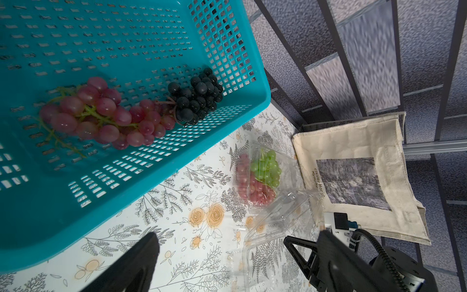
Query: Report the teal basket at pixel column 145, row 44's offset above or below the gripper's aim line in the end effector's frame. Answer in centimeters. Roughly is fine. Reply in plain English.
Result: Shift 10 cm up.
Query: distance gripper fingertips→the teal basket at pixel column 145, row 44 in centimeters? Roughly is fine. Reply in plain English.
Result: My estimate: 29 cm.
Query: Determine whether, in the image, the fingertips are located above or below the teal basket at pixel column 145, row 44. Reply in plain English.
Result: In the image, the fingertips are below the teal basket at pixel column 145, row 44.
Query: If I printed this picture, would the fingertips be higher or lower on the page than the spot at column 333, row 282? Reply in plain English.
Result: In the picture, the fingertips appear higher than the spot at column 333, row 282.
